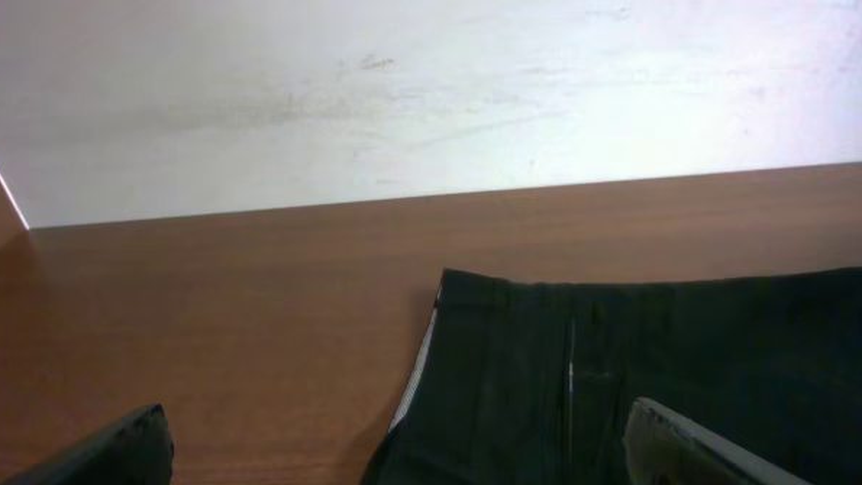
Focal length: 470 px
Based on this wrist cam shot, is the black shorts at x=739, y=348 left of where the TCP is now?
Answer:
No.
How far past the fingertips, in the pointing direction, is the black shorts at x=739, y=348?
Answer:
0.21 meters.
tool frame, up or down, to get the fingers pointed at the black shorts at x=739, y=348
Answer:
Down.
